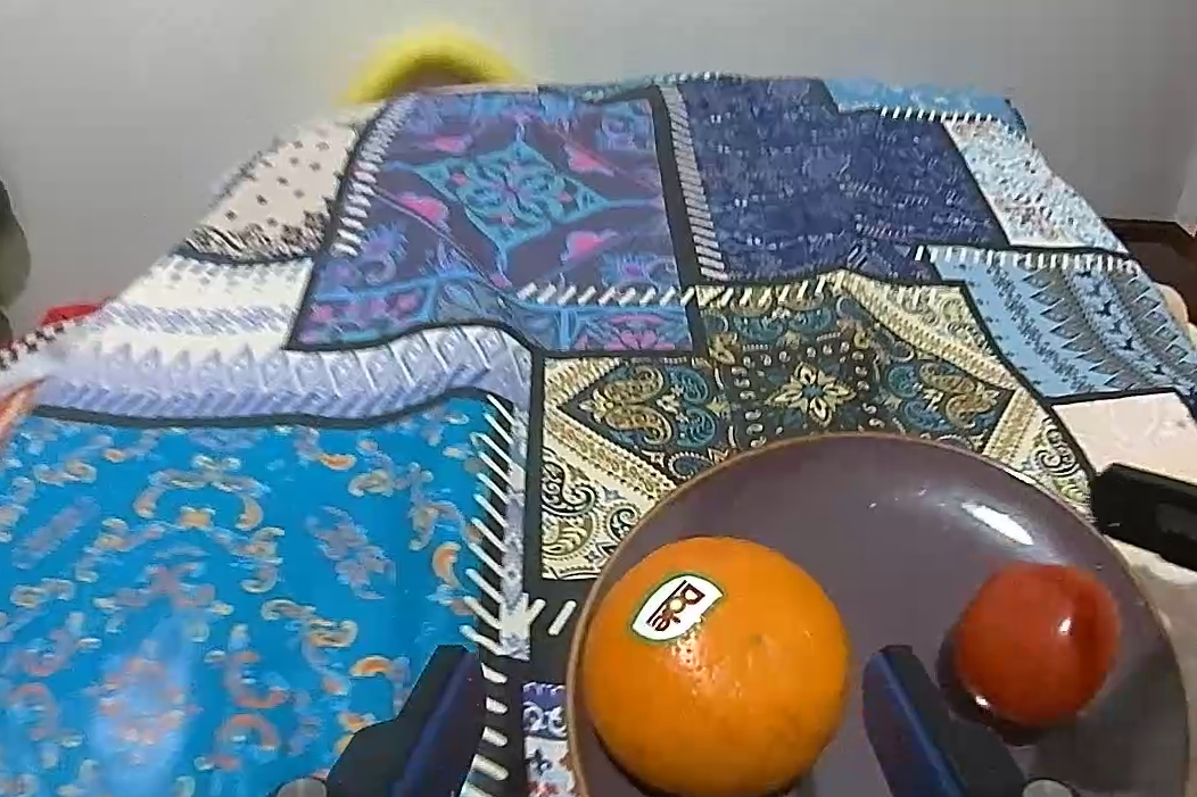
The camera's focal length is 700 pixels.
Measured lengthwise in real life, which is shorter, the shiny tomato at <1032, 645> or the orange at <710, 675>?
The shiny tomato
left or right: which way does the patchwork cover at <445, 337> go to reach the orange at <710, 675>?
Right
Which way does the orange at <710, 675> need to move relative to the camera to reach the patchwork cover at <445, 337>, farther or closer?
Farther
